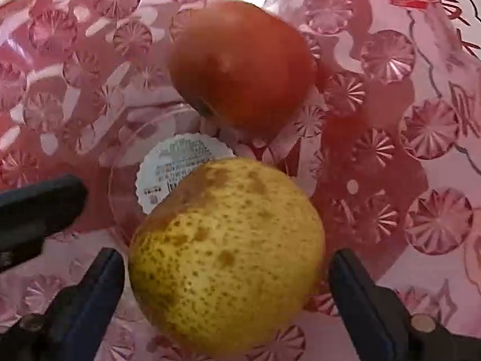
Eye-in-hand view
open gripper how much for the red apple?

6.3 cm

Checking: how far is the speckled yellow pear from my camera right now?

It's about 9.2 cm away.

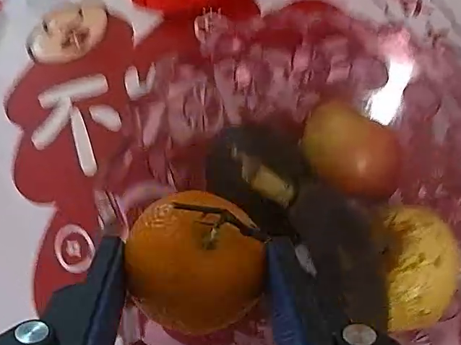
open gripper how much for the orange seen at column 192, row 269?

3.6 cm

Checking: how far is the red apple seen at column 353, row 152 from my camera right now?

It's about 24.4 cm away.

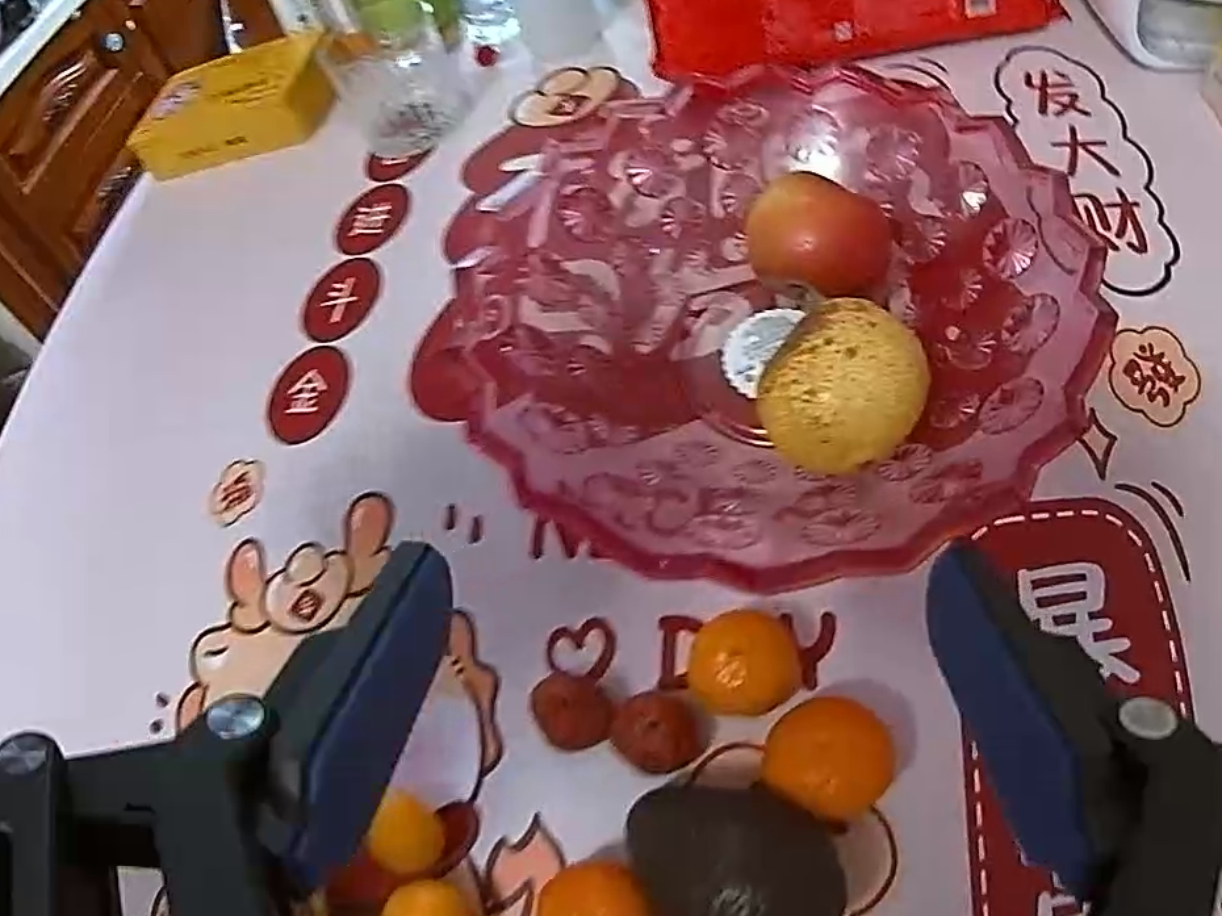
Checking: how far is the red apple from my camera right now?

It's about 34.5 cm away.

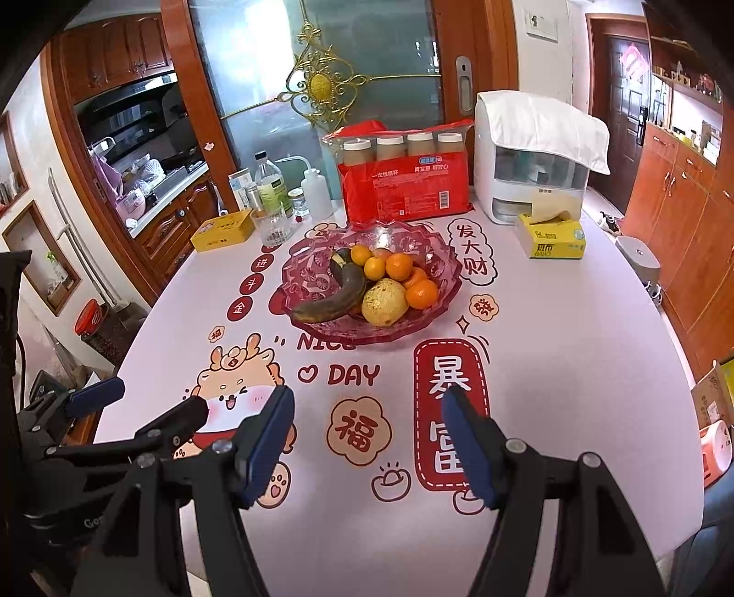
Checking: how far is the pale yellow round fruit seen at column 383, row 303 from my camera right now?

It's about 37.5 cm away.

